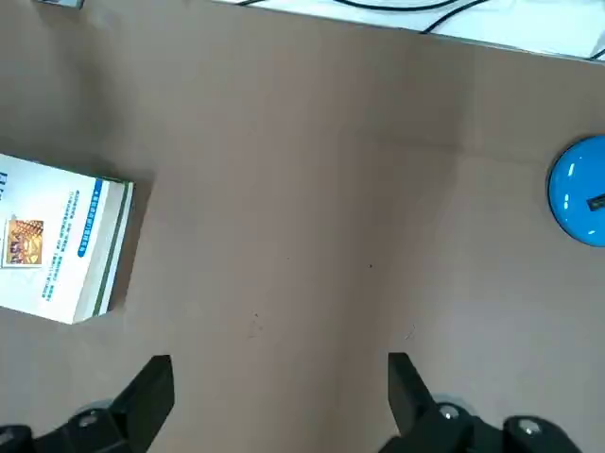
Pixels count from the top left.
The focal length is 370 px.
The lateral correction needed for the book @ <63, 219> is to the left.
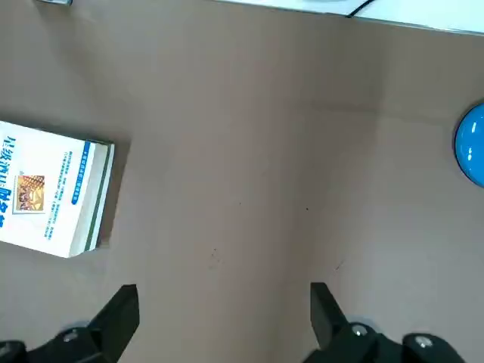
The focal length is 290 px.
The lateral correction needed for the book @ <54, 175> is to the left.
